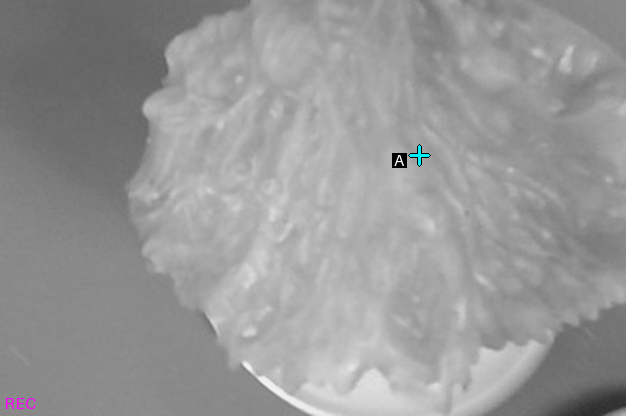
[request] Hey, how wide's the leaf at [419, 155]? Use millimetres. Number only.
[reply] 83
